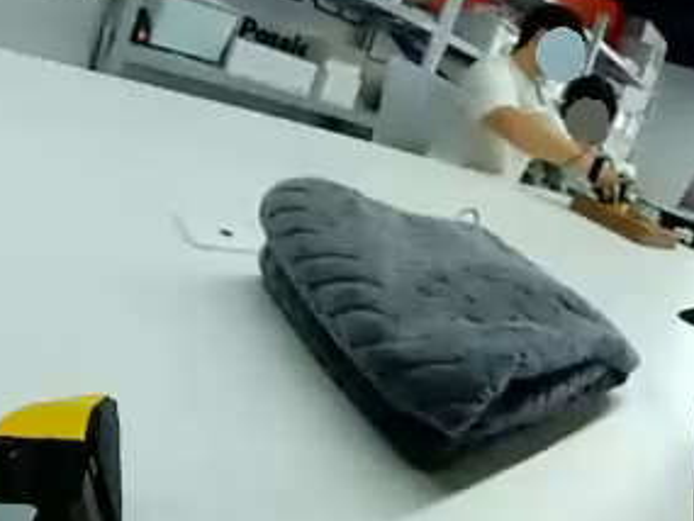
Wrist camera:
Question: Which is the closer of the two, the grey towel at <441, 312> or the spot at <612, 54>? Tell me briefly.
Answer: the grey towel at <441, 312>

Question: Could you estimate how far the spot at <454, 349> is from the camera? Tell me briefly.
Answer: About 19.7 cm.

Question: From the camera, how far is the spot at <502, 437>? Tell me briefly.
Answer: Maybe 24.0 cm.

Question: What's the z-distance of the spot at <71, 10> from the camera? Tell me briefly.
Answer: 197.0 cm.

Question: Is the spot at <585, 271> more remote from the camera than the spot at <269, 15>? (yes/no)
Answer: no

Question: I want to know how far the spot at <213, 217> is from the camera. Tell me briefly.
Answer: Approximately 38.3 cm.

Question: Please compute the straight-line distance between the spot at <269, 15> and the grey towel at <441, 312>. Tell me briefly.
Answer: It's about 273.5 cm.

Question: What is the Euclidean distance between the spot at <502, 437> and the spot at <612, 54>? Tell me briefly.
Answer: I get 431.2 cm.

